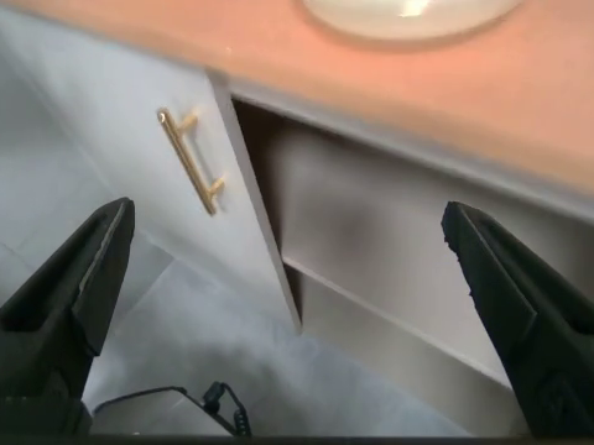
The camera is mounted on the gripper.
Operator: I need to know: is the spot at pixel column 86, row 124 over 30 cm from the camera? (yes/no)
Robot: Yes.
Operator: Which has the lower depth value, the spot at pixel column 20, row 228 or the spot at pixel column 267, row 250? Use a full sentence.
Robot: Looking at the spot at pixel column 20, row 228 and the spot at pixel column 267, row 250, the camera sits closer to the spot at pixel column 267, row 250.
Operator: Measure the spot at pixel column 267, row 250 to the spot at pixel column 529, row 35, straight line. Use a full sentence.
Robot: The 3D distance between the spot at pixel column 267, row 250 and the spot at pixel column 529, row 35 comes to 37.9 cm.
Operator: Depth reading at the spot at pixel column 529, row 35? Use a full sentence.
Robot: The distance between the lens and the spot at pixel column 529, row 35 is 21.7 cm.
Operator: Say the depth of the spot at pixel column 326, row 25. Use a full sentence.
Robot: The camera sees the spot at pixel column 326, row 25 at a depth of 24.4 cm.
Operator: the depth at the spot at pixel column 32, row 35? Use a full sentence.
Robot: The range from the camera to the spot at pixel column 32, row 35 is 42.8 cm.
